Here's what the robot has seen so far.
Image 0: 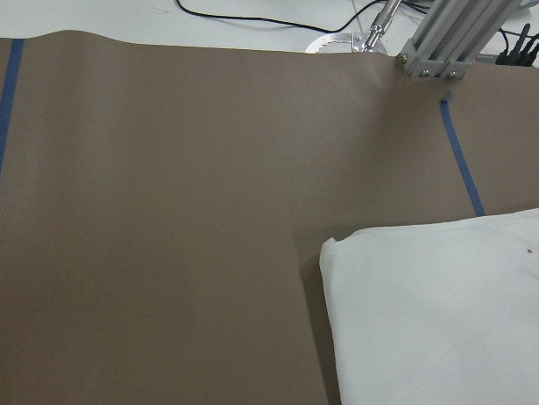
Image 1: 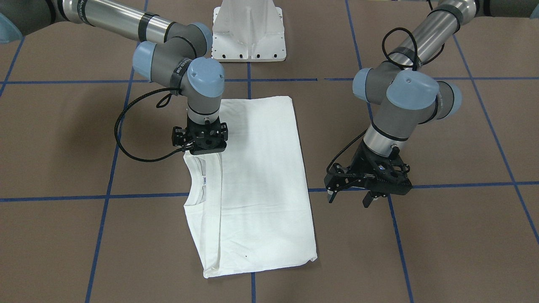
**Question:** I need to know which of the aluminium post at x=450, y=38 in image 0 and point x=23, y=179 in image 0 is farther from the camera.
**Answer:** The aluminium post at x=450, y=38 in image 0.

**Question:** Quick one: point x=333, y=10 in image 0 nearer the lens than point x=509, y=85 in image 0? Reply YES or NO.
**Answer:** NO.

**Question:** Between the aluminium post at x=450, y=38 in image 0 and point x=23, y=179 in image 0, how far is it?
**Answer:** Approx. 38.6 centimeters.

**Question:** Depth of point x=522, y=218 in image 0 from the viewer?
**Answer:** Approx. 36.9 centimeters.

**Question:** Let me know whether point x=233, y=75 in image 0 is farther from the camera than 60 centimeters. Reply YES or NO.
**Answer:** NO.

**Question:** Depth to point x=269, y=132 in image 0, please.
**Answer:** Approx. 36.1 centimeters.

